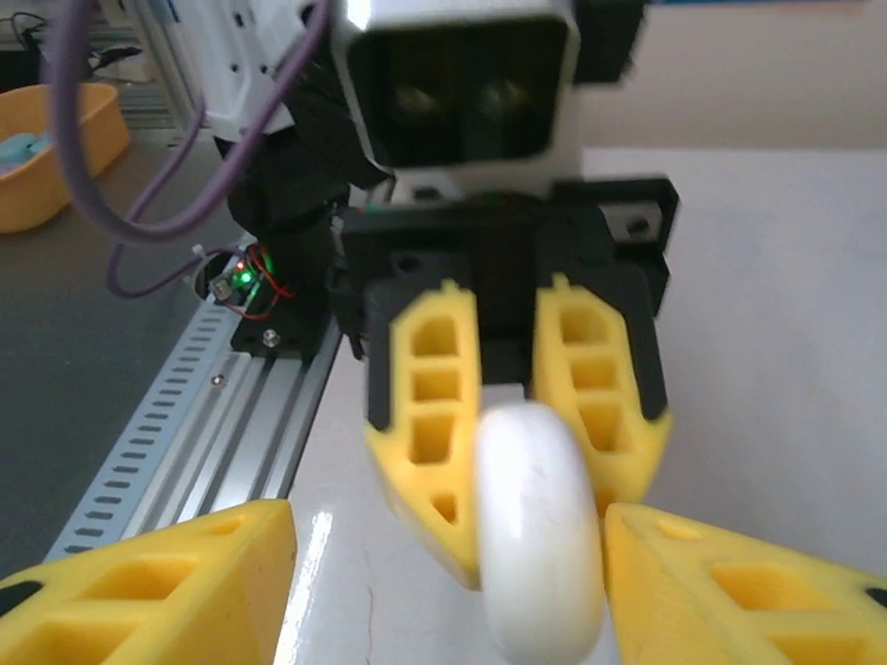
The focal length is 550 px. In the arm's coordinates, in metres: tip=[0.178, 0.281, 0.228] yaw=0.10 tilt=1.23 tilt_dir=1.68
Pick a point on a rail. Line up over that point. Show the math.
Rail: at (180, 430)
Where the gripper would land: (451, 562)
Offset right in the image ~ -0.195 m
Offset up in the image ~ 0.171 m
Image right, in the arm's axes = (cos(yaw), sin(yaw)) = (cos(0.10), sin(0.10)) = (0.995, 0.100)
Image up, in the arm's axes = (-sin(yaw), cos(yaw)) = (-0.100, 0.995)
Move = offset right * image right + offset up * image up = -0.195 * (0.995, 0.100) + 0.171 * (-0.100, 0.995) = (-0.211, 0.151) m
Goal = tip + move = (0.178, 0.281) + (-0.211, 0.151) = (-0.033, 0.432) m
Distance to move = sqrt((-0.211)**2 + 0.151**2) = 0.259 m
Already lined up (within 0.02 m)? 0.259 >= 0.02, so no
